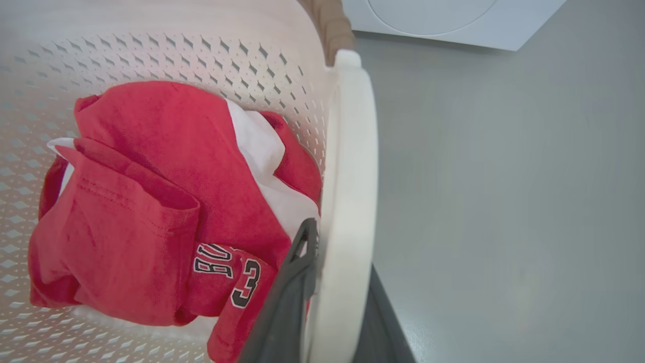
From the lens, the surface at (595, 101) is about 24.5 centimeters away.
Relative to the camera, the surface at (523, 256) sits at a depth of 24.2 centimeters.
The z-distance from the camera to the surface at (429, 224) is 26.2 centimeters.
From where the picture was taken, the surface at (429, 172) is about 26.6 centimeters away.
Measured from the camera, the surface at (529, 85) is 25.9 centimeters away.
